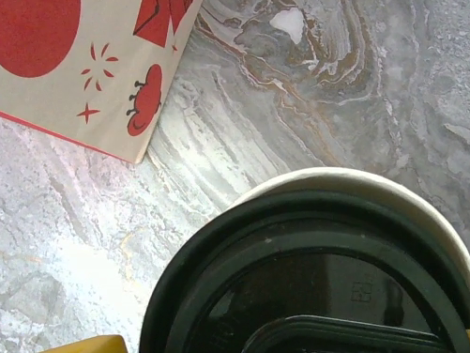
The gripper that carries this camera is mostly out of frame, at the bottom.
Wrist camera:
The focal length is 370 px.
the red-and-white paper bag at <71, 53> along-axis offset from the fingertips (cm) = 6.9
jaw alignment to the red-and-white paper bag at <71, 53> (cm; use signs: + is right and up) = [-7.6, 6.8]
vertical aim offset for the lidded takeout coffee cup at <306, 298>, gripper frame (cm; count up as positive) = 1.9
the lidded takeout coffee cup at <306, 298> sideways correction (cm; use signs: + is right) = 0.3
